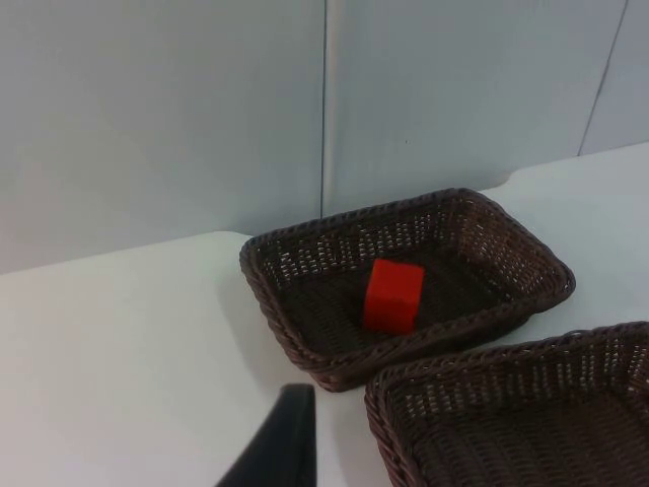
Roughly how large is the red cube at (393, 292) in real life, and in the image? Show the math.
Physical span ≈ 6.7 cm
Endpoints: (386, 332), (399, 263)
Span in pixels = √((399 - 386)² + (332 - 263)²) = 70 px
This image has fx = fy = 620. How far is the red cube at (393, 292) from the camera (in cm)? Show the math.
Depth = focal length × physical span / span in pixels = 620 × 6.7 / 70 = 59.3 cm
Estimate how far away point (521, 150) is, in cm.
85.1
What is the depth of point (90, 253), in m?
0.689
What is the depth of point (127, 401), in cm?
54.7
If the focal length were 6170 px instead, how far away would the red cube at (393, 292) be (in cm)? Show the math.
Depth = focal length × physical span / span in pixels = 6170 × 6.7 / 70 = 590.6 cm
